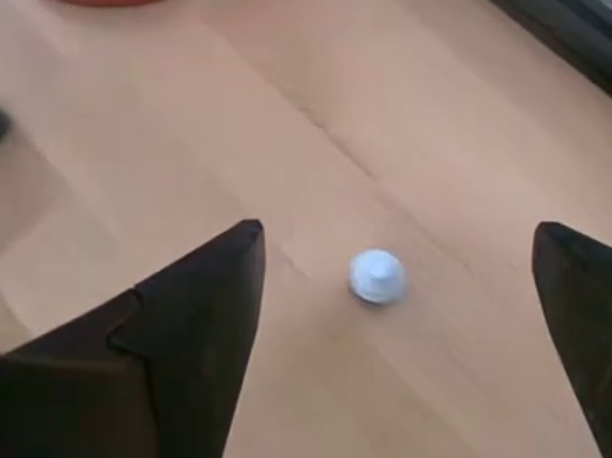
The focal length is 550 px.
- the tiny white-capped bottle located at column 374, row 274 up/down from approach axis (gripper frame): down 47 mm
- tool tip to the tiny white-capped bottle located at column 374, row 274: 87 mm
